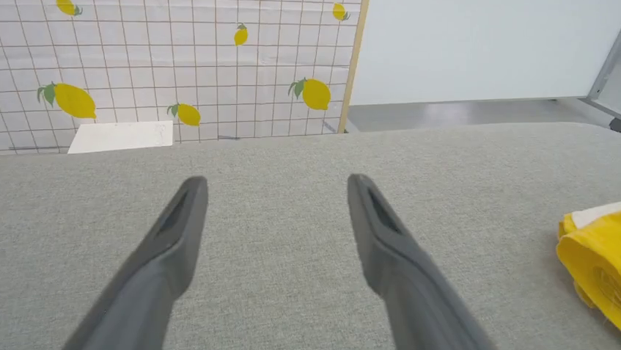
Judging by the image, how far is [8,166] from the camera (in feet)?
1.057

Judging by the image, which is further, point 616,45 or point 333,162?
point 616,45

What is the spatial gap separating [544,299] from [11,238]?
0.394m

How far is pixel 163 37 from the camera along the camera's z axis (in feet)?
2.430

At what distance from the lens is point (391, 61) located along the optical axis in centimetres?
116.7

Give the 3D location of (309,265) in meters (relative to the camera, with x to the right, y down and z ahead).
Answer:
(-0.001, 0.066, 0.263)

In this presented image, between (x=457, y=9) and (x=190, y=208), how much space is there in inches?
49.78

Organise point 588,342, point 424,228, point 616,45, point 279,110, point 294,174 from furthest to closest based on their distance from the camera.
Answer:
point 616,45 → point 279,110 → point 294,174 → point 424,228 → point 588,342

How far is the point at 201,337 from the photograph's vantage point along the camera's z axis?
0.682 ft

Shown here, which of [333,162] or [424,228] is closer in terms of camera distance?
[424,228]

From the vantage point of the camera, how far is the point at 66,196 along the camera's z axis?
289 mm

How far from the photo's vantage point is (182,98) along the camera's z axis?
0.838 m

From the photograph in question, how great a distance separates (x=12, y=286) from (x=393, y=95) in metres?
1.197

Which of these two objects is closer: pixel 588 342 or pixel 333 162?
pixel 588 342

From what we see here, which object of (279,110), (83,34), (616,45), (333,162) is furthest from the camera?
(616,45)

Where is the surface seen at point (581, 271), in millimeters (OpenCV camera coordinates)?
(198, 70, 283)

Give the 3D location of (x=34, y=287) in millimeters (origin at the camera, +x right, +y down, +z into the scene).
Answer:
(-182, 75, 214)

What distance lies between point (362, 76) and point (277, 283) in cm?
101.7

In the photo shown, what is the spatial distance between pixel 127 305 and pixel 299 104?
0.917 metres

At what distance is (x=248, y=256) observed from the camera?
0.858 feet

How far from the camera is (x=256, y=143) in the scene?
1.357 feet

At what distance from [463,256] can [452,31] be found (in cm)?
107.8

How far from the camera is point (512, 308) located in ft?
0.857
